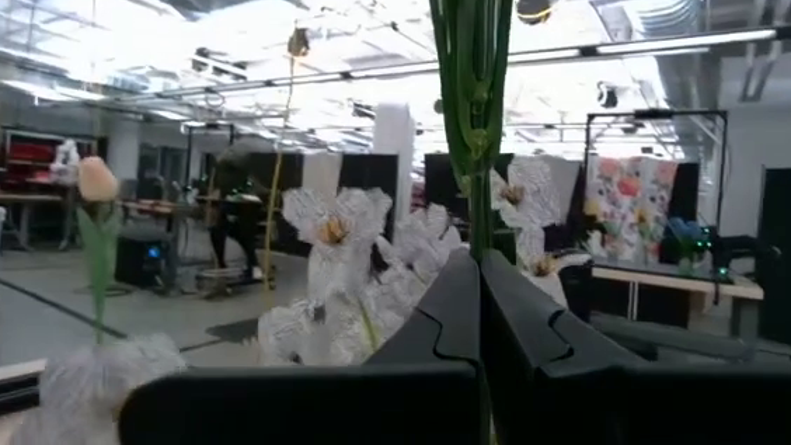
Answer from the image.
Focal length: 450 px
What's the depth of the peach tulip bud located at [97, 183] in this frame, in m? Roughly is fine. 0.45 meters.
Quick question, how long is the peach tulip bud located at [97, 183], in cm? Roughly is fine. 4 centimeters.
